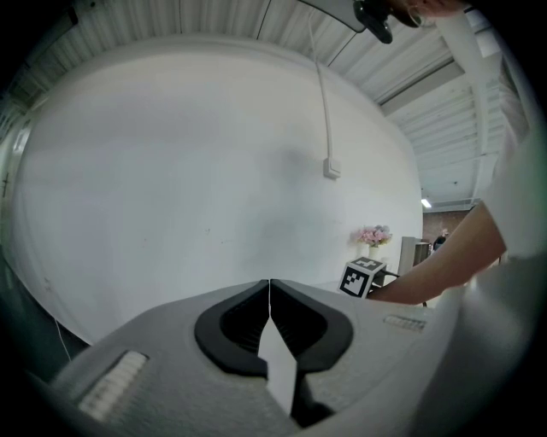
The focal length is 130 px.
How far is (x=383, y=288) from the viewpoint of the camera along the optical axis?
0.188 meters

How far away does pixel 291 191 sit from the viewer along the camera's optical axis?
0.544 meters

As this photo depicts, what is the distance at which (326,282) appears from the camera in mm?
583

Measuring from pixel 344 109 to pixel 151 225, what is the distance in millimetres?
1333

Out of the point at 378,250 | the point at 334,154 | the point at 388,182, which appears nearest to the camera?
the point at 378,250

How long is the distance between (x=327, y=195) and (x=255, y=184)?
0.362m

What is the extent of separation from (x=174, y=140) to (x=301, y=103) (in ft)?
2.257

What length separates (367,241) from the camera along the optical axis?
1.781 ft

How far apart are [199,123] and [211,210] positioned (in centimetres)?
38.1

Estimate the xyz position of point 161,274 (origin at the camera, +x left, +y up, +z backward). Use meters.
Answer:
(0.408, -0.216, -0.369)

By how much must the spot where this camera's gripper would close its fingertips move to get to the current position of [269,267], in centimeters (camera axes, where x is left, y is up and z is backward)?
(1.4, -15.2, -38.9)

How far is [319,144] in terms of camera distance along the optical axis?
2.004 ft

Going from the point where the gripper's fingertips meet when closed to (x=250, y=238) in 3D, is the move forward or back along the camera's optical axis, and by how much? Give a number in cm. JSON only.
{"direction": "forward", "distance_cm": 37.3}

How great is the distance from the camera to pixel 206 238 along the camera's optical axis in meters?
0.433

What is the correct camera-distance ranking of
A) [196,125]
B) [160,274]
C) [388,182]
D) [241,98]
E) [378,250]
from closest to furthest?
[160,274]
[196,125]
[241,98]
[378,250]
[388,182]

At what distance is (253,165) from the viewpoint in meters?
0.498

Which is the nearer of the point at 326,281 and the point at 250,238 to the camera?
the point at 250,238

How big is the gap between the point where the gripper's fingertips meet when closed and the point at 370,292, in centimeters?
23.5

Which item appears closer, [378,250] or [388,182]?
[378,250]

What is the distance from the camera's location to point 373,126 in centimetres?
85.0

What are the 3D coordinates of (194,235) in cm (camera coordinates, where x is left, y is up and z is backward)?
(27.4, -6.7, -42.0)

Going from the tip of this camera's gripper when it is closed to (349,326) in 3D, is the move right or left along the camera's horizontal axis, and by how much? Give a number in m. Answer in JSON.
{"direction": "right", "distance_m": 0.028}

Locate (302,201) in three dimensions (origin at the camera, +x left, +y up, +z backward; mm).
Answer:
(-140, 69, -560)

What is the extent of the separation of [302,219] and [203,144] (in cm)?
51.7

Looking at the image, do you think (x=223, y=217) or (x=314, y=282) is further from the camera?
(x=314, y=282)

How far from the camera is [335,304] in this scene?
0.212 ft

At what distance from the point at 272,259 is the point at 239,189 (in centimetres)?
30.4
